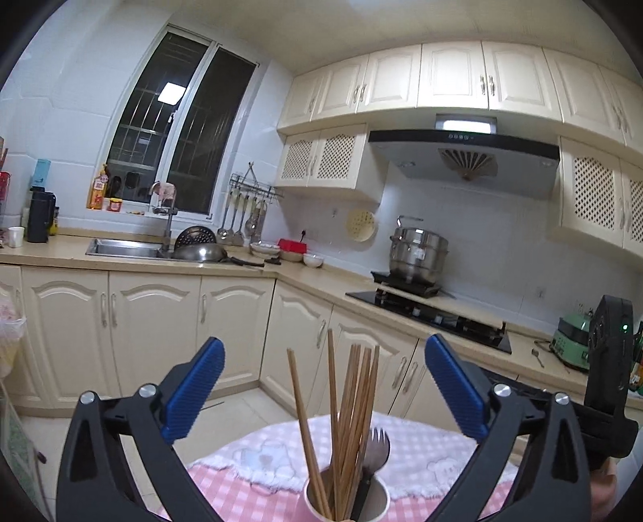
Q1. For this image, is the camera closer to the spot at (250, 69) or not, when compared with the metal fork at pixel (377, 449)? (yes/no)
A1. no

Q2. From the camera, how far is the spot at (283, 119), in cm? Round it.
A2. ~163 centimeters

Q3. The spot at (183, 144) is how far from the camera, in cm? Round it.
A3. ~128 centimeters

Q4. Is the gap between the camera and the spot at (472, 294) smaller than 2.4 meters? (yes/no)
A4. yes

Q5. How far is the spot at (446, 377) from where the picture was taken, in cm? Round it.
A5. ~9 centimeters

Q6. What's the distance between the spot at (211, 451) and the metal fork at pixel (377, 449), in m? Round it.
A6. ~1.05 meters

